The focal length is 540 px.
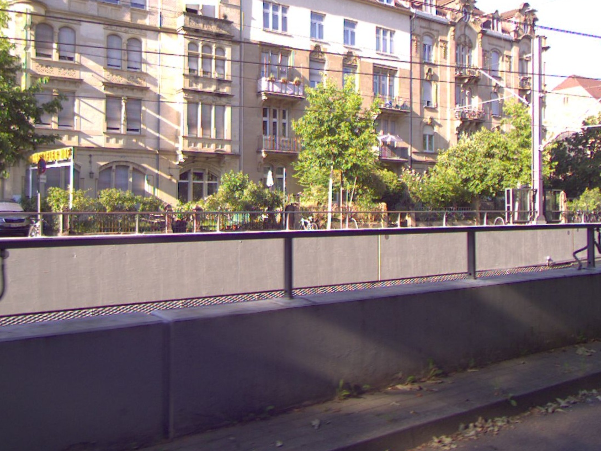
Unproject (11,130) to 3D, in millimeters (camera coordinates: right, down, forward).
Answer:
(-10427, -3273, 18246)

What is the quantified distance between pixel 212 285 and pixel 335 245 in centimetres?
381

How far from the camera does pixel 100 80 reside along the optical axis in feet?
94.0

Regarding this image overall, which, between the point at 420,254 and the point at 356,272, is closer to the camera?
the point at 356,272

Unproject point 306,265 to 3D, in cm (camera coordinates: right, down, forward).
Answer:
(10, 97, 1406)

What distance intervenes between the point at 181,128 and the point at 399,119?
19824 mm

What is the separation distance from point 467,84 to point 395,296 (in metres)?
38.1

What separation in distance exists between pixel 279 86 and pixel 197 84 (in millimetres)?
6216

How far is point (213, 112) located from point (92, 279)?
23.6 meters

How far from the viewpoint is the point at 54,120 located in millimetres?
27646

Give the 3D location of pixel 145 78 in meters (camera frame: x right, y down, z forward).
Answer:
(-9.07, -8.28, 30.50)

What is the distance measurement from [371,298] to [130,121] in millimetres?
20356

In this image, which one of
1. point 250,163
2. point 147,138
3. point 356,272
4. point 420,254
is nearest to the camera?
point 356,272

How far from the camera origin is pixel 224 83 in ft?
108

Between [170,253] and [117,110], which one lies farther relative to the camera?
[117,110]

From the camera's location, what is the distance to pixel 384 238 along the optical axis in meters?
15.8

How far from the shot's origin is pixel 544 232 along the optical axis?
20.8 m

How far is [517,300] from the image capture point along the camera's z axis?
5.24m

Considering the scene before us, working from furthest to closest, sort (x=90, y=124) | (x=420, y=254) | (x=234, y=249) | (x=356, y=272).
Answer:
1. (x=90, y=124)
2. (x=420, y=254)
3. (x=356, y=272)
4. (x=234, y=249)

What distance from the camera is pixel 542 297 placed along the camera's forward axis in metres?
5.45

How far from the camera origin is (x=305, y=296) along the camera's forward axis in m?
14.0

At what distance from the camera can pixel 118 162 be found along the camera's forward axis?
30.1 meters

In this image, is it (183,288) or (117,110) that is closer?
(183,288)
